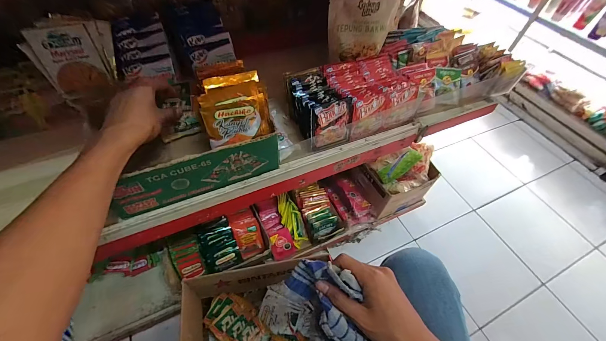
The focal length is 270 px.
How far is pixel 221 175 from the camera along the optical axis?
41.6 centimetres

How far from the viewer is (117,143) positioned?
290 mm

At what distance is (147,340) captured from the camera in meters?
0.72

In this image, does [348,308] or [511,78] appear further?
[511,78]

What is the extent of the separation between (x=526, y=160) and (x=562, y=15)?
0.65 m

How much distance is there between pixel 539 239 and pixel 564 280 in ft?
0.53

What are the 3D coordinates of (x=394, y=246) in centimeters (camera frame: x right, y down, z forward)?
(34.5, 28.6, 101.2)

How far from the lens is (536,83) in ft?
4.24

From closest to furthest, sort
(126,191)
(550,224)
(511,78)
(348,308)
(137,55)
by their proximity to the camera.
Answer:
(348,308) < (126,191) < (137,55) < (511,78) < (550,224)

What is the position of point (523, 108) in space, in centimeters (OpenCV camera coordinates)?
(109.1, -30.7, 132.4)

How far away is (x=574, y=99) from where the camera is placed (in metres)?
1.18

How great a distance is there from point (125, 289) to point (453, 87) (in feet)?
3.17

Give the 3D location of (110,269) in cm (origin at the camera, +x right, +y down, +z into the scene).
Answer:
(-48.6, 24.9, 67.9)

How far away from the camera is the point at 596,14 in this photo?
109.2cm

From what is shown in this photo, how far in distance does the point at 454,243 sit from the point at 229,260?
0.96m

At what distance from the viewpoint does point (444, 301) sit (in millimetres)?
368

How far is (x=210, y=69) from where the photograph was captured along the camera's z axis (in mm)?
446

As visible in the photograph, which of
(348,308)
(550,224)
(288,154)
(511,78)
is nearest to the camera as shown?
(348,308)

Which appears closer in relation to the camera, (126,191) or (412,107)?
(126,191)

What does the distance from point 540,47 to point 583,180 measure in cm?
90.0

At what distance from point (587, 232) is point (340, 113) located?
1433 mm

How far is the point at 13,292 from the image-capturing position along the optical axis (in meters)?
0.17

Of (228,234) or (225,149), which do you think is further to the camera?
(228,234)
